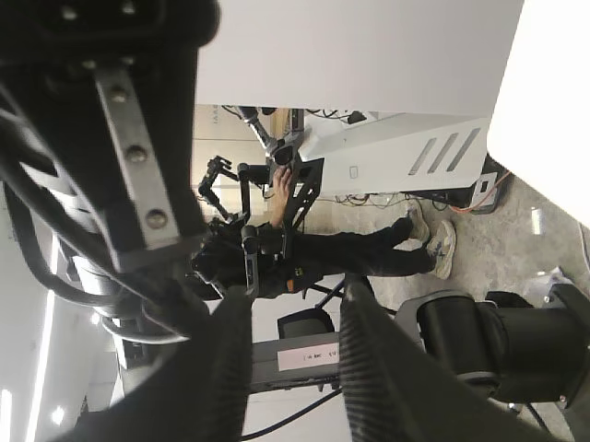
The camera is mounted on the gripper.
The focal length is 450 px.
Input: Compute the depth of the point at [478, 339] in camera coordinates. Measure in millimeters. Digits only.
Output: 435
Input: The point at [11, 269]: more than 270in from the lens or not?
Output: No
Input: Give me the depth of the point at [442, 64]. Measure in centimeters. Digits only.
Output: 100.4
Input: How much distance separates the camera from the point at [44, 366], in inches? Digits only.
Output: 182.0
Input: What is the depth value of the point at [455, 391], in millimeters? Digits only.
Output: 71
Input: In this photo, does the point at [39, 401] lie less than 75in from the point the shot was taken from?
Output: No
